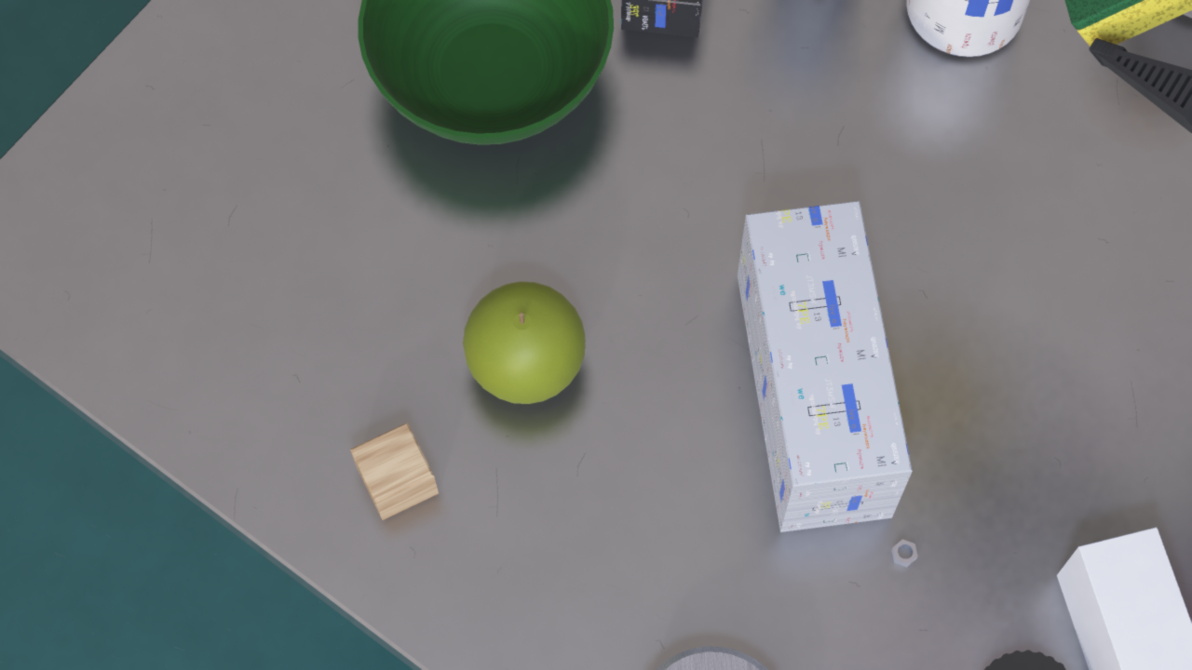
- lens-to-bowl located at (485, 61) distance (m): 1.3
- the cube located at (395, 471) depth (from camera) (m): 1.2
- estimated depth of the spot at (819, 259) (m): 1.2
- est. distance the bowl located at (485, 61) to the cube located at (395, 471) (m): 0.3
